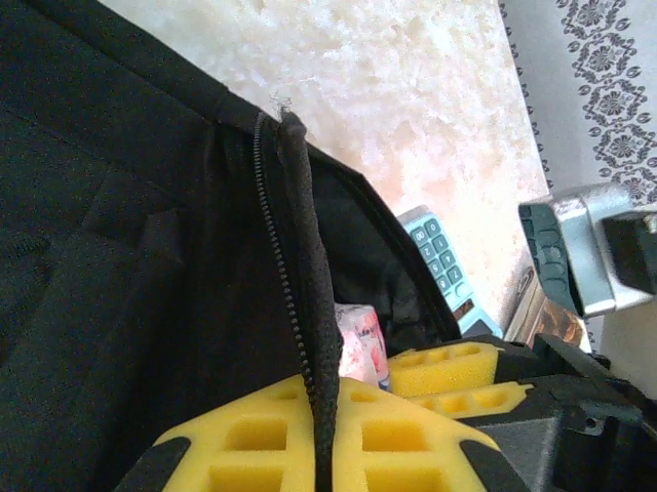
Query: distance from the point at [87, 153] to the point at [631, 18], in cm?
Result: About 61.8 centimeters.
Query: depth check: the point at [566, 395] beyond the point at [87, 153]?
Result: Nope.
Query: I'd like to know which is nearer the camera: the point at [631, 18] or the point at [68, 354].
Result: The point at [68, 354].
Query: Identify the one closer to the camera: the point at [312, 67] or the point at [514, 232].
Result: The point at [312, 67].
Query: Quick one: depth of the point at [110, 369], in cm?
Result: About 19.6 centimeters.
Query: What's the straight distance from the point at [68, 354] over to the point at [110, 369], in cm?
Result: About 2.0 centimeters.
